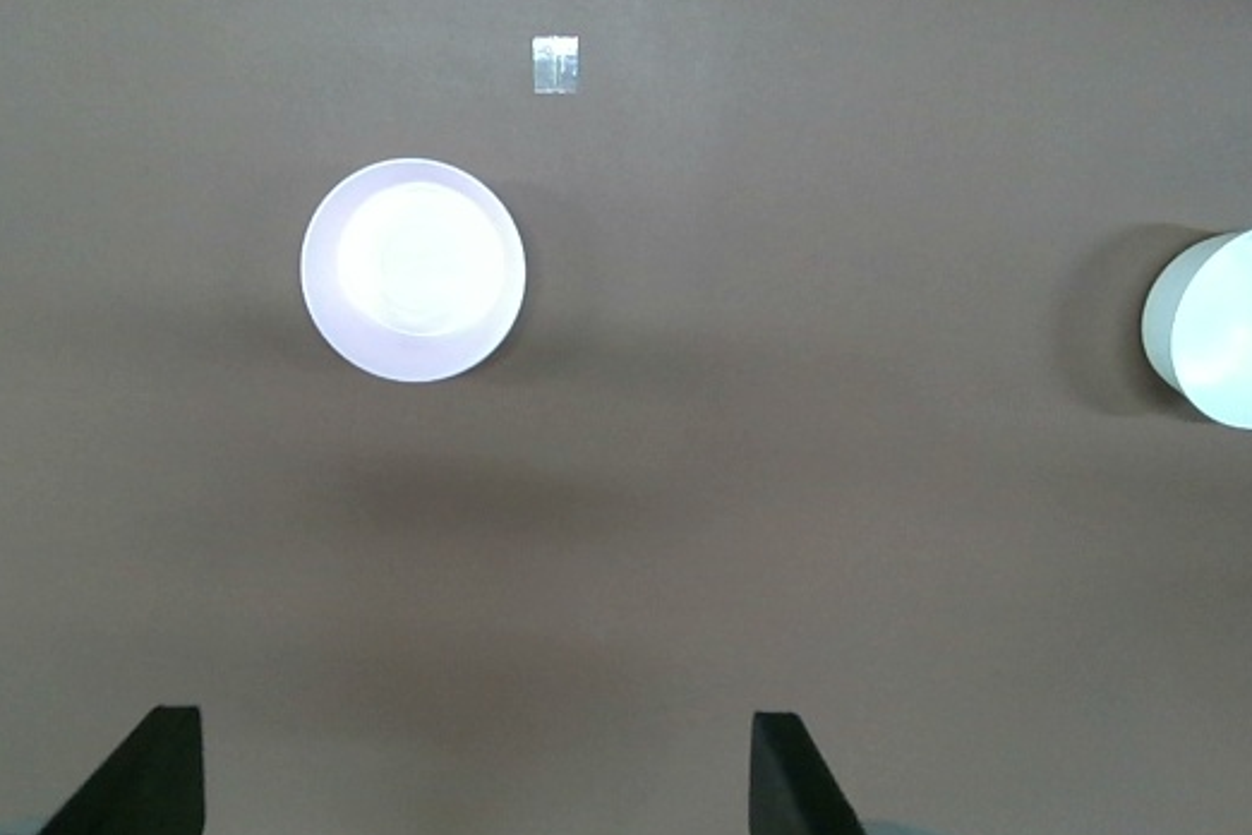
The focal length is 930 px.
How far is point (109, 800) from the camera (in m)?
0.119
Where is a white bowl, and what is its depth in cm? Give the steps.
Pixel: (1229, 327)
Edges: (1219, 236), (1219, 423)
Apparent span = 423 − 236 = 187 px
Real span ≈ 11.0 cm
Depth = focal length × real span / apparent span = 930 × 11.0 / 187 = 54.7 cm
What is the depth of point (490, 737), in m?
0.615
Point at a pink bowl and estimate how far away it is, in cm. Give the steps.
Pixel: (413, 267)
Edges: (301, 271), (526, 271)
Apparent span = 526 − 301 = 225 px
Real span ≈ 12.4 cm
Depth = focal length × real span / apparent span = 930 × 12.4 / 225 = 51.3 cm
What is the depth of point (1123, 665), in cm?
61.8
